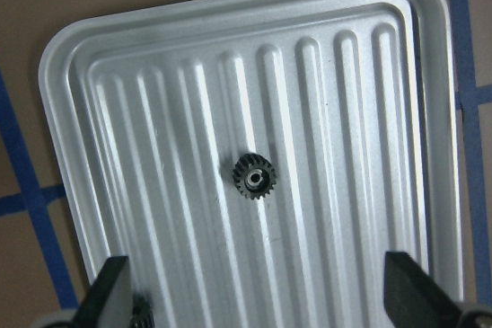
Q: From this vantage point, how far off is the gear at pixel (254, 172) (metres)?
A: The gear at pixel (254, 172) appears at a camera distance of 0.216 metres.
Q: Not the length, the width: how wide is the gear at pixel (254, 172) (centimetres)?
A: In reality, the gear at pixel (254, 172) is 2.2 centimetres wide.
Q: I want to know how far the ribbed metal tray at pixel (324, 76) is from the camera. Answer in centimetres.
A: The distance between the lens and the ribbed metal tray at pixel (324, 76) is 21.8 centimetres.
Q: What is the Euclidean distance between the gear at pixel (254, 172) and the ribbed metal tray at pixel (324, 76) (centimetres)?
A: The distance of the gear at pixel (254, 172) from the ribbed metal tray at pixel (324, 76) is about 6.2 centimetres.
